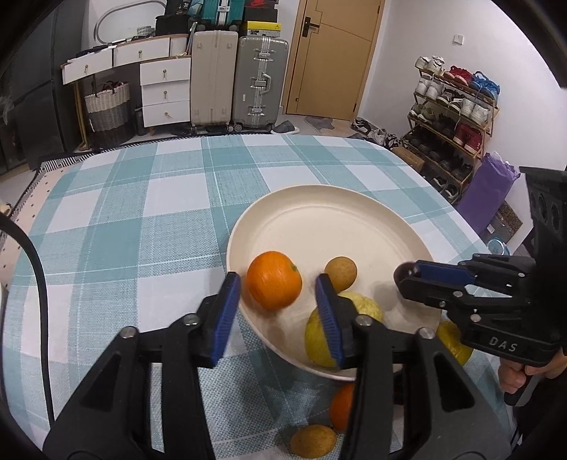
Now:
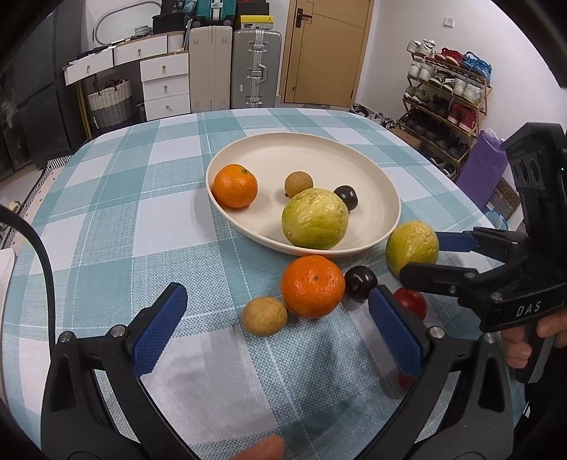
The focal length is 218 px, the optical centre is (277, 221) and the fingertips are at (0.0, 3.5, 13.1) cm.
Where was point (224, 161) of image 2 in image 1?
[247, 228]
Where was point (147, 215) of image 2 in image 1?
[149, 305]
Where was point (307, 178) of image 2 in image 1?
[353, 269]
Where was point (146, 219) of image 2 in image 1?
[148, 308]
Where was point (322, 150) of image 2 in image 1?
[357, 209]
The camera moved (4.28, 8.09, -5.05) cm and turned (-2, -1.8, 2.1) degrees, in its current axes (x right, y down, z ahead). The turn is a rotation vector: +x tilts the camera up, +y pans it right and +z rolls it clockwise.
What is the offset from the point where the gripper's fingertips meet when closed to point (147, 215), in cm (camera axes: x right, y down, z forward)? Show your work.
Same point in image 1: (149, 305)
Lens distortion: too large to triangulate
Estimated depth: about 21.7 cm
Right of the camera: about -14.9 cm
Down from the camera: about -0.7 cm
Offset = (right, down, depth) - fingertips = (-14.9, -0.7, 21.7) - (0.0, 3.5, 13.1) = (-14.9, -4.2, 8.6) cm
Between the fingers? no
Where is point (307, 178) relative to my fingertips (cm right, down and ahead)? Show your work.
Same point in image 1: (353, 269)
Lens distortion: small
Corrected for the turn = (353, 269) rotated by (2, 1.8, -2.1) degrees = (362, 259)
Parallax in y = 259 - 178 = 81 px
Pixels from centre = 259 - 221 = 38 px
Depth = (focal length * move down - pixels from centre * move ahead) / parallax = (218 * 8.09 - 38 * (-5.05)) / 81 = (1763.62 - (-191.9)) / 81 = 1955.52 / 81 = 24.1 cm
Right of the camera: about 3.4 cm
Down from the camera: about -4.9 cm
Offset = (right, down, depth) - fingertips = (3.4, -4.9, 24.1) - (0.0, 3.5, 13.1) = (3.4, -8.4, 11.0) cm
Between the fingers? no
